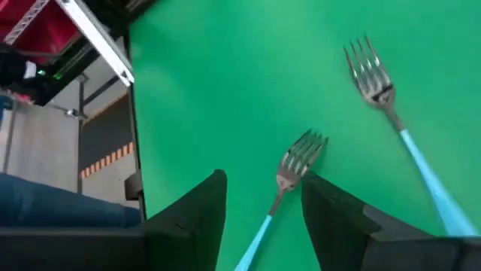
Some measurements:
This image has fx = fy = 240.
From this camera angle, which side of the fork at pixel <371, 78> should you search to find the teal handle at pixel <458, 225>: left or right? right
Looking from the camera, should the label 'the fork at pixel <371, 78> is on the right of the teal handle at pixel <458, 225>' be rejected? yes
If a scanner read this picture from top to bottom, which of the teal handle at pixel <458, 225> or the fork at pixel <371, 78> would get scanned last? the teal handle
